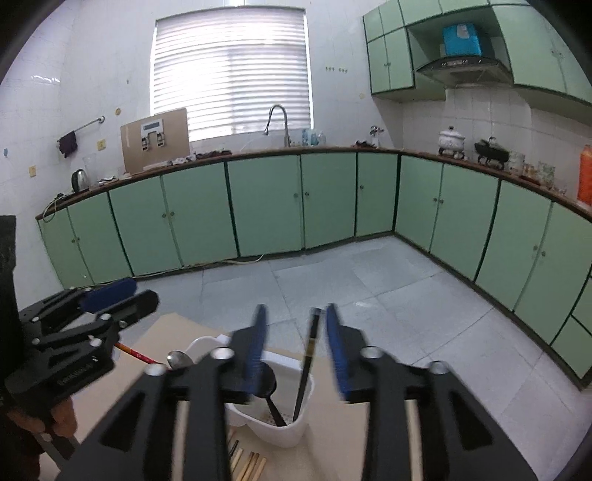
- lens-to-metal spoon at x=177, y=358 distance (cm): 21
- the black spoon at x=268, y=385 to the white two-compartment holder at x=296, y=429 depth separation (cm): 3
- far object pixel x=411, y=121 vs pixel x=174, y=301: pixel x=411, y=121
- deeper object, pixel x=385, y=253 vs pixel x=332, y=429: pixel x=385, y=253
